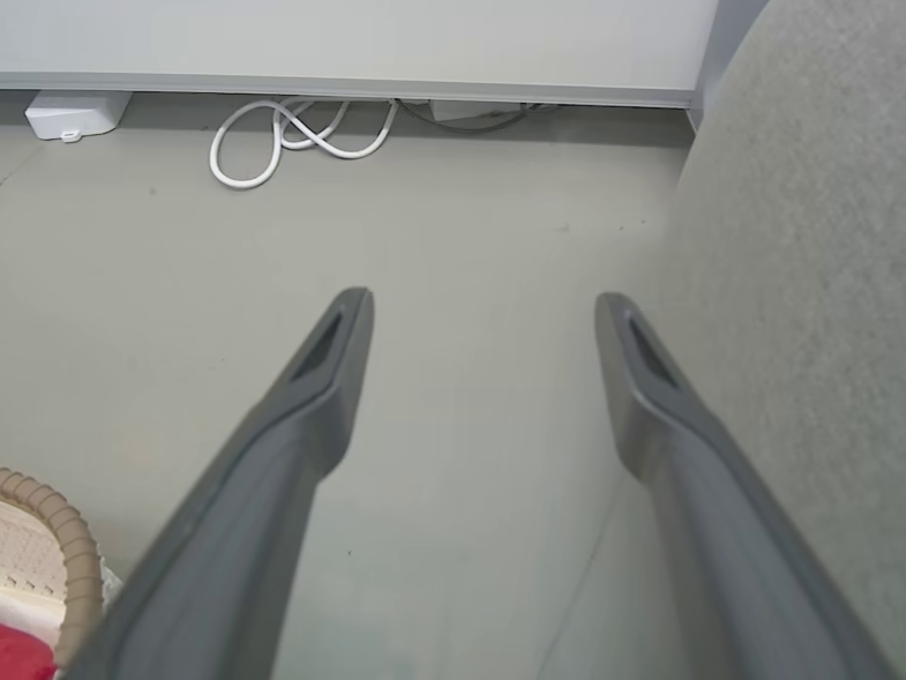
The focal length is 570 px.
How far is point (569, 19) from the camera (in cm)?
51.8
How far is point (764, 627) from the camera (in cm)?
5.4
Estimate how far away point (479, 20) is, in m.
0.53
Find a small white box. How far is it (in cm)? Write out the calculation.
Position in the image: (69, 113)
Edge pixels: (27, 115), (120, 117)
Apparent span = √((120 − 27)² + (117 − 115)²) = 93 px
Real span ≈ 10.0 cm
Distance from the camera = focal length × real span ÷ apparent span = 570 × 10.0 ÷ 93 = 61.3 cm
